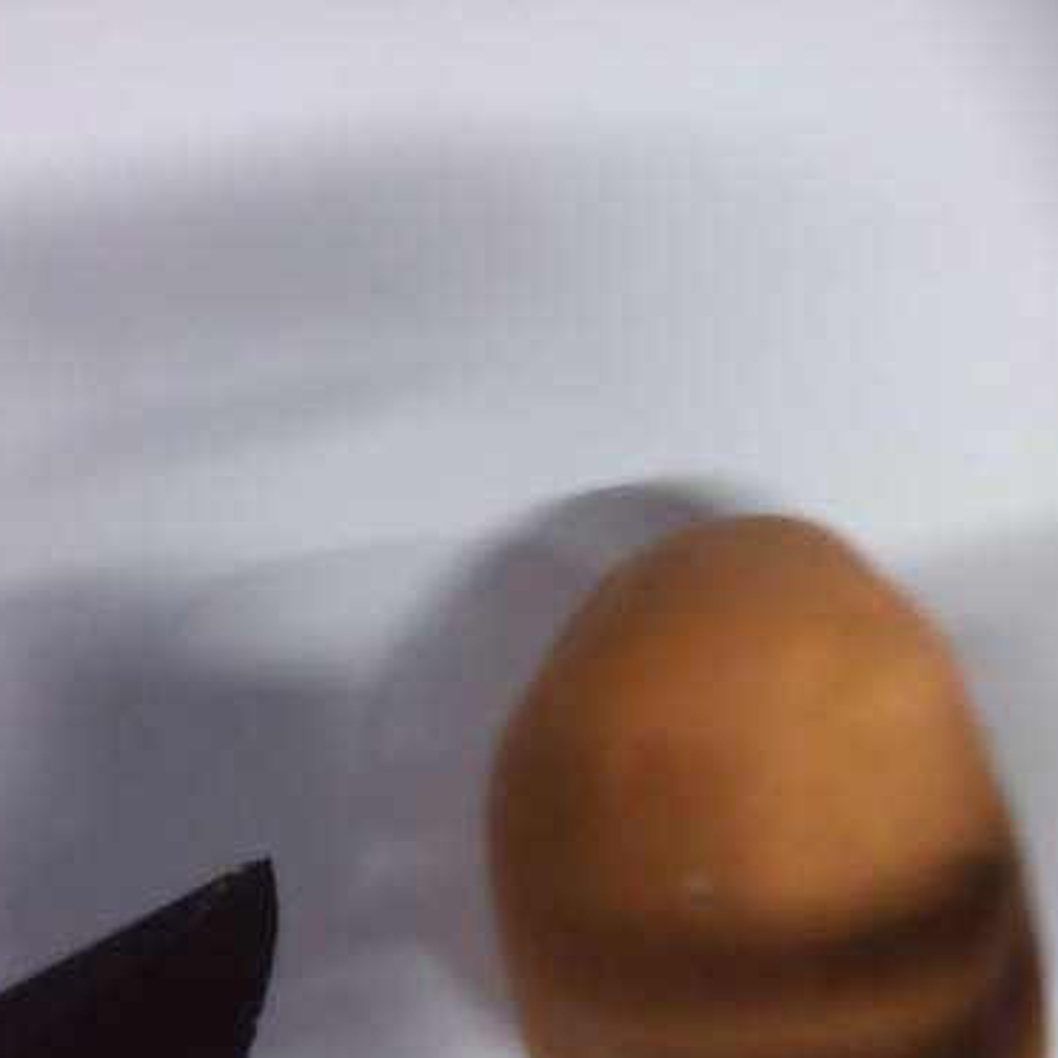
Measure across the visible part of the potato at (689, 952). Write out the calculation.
True span ≈ 6.0 cm
Edges: (514, 1014), (1015, 839)
Apparent span = √((1015 - 514)² + (1014 - 839)²) = 531 px
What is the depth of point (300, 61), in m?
0.204
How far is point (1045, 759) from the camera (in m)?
0.210
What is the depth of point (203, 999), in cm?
10.0
